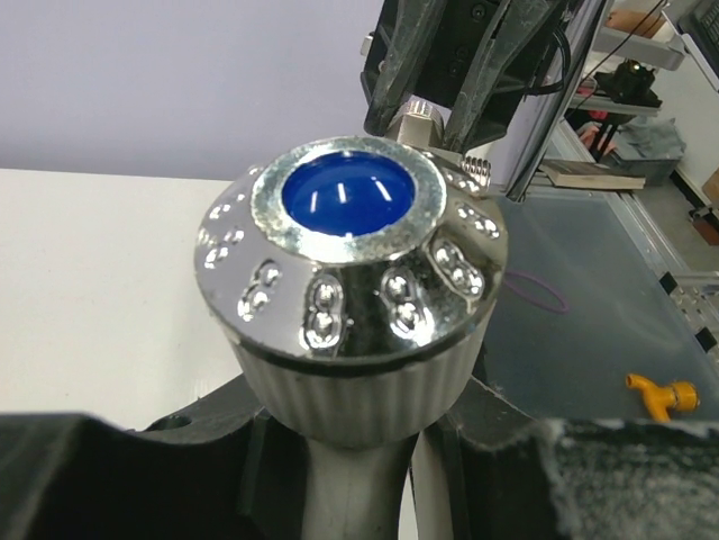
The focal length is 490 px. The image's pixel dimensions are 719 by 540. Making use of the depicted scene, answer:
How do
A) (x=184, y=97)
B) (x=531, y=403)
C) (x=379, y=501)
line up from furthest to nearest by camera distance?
(x=184, y=97) → (x=531, y=403) → (x=379, y=501)

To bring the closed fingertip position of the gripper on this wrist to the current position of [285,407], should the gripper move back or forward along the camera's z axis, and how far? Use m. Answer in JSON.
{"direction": "back", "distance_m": 0.080}

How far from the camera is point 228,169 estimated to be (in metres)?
0.884

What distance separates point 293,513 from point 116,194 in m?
0.807

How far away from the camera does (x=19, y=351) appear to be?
1.907 ft

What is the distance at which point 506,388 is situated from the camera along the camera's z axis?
63.4 centimetres

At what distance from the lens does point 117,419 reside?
0.544 metres

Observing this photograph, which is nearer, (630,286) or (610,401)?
(610,401)

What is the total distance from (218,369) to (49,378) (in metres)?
0.183

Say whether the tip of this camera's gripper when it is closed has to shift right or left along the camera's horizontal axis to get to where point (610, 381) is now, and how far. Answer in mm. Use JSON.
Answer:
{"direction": "right", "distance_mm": 351}

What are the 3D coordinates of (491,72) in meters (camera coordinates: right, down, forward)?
(0.047, -0.071, 0.172)

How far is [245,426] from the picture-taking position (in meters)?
0.070

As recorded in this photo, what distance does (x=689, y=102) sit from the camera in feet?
8.179

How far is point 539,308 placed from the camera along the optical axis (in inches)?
29.16

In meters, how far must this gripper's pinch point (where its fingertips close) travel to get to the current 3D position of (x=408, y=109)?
0.079

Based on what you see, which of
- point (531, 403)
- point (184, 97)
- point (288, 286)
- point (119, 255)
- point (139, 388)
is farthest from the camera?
point (184, 97)

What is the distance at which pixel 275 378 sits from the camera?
64mm

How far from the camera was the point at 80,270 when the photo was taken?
0.673 meters

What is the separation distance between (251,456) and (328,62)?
2.562ft

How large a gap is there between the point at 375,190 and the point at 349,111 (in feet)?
2.609

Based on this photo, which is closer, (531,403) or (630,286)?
(531,403)

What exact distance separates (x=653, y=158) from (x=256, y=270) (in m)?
2.892

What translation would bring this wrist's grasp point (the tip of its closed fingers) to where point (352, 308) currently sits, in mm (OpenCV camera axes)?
(-4, -14, -90)

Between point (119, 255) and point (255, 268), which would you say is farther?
point (119, 255)

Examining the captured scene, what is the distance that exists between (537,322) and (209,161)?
614 mm

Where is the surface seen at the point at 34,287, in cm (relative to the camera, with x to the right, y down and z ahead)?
(-41.9, 2.3, 64.6)

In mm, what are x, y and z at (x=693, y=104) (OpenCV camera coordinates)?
(1762, -874, 2464)
